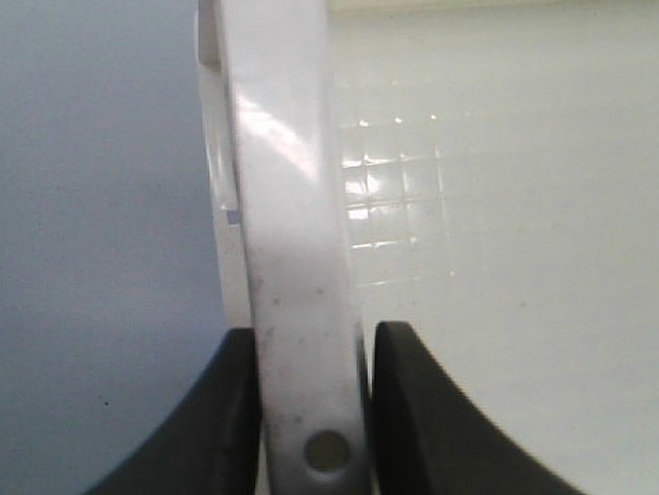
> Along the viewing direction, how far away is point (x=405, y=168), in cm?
31.8 cm.
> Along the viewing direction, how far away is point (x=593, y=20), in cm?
33.6 cm.
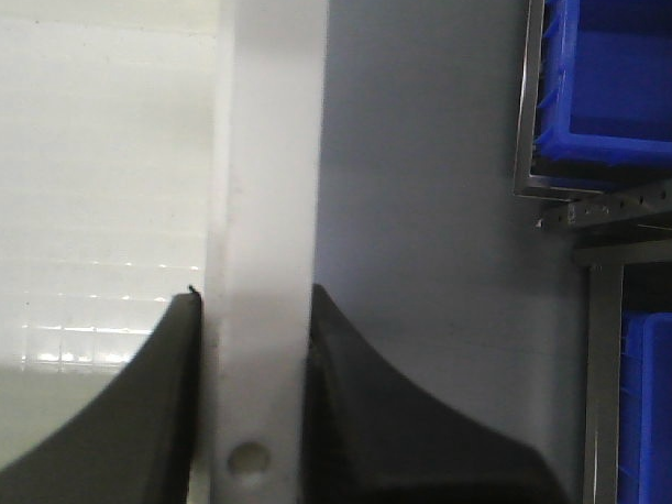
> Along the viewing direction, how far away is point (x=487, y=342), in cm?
101.2 cm.
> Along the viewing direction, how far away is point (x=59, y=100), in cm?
29.6 cm.
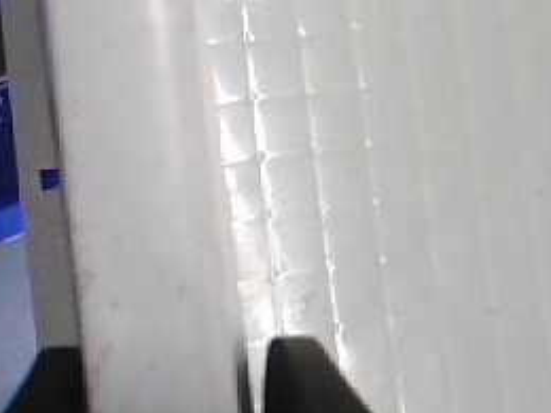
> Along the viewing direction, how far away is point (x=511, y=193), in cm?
35.0 cm.
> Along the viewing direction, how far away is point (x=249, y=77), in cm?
31.7 cm.
